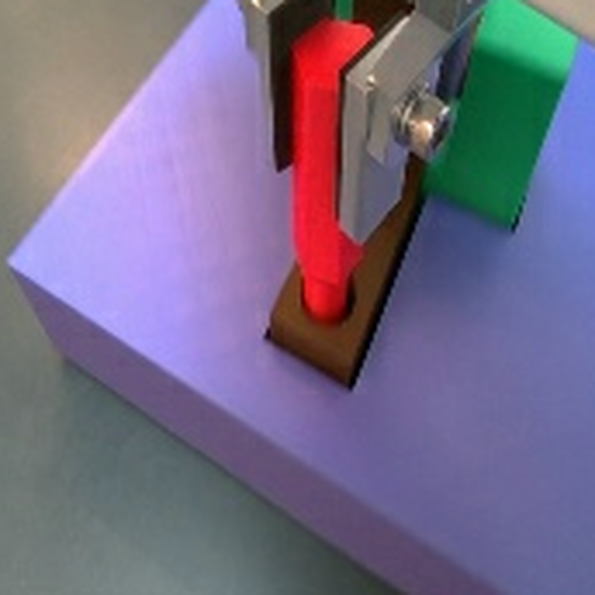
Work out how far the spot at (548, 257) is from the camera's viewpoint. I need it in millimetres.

Roughly 200 millimetres.

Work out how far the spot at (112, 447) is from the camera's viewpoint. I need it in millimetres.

Roughly 227 millimetres.

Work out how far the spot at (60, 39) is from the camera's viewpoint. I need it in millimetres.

Roughly 341 millimetres.

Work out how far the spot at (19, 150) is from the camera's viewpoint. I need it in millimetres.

Roughly 299 millimetres.

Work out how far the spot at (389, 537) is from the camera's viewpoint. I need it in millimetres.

Roughly 170 millimetres.

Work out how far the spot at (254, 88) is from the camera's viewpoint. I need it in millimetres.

Roughly 241 millimetres.

